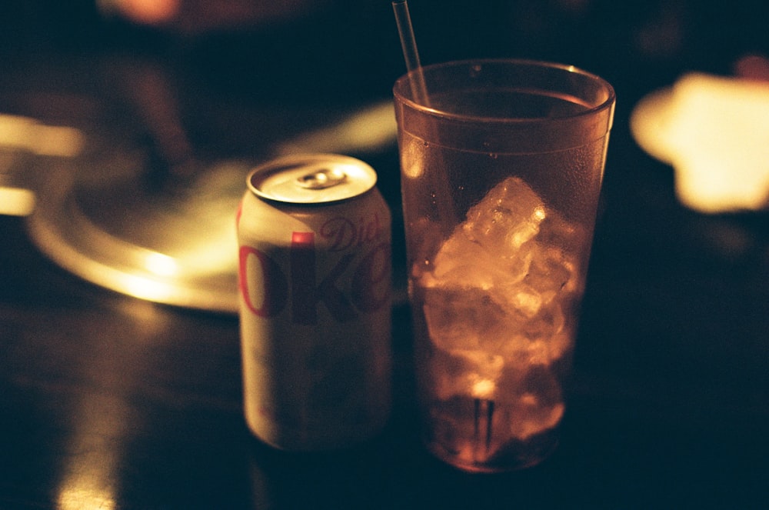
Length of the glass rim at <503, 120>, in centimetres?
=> 9.0 centimetres
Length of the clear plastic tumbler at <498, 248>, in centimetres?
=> 17.0 centimetres
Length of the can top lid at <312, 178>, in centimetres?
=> 5.5 centimetres
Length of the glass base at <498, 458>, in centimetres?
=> 5.5 centimetres
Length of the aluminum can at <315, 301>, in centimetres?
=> 12.5 centimetres
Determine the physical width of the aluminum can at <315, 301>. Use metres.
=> 0.062 metres
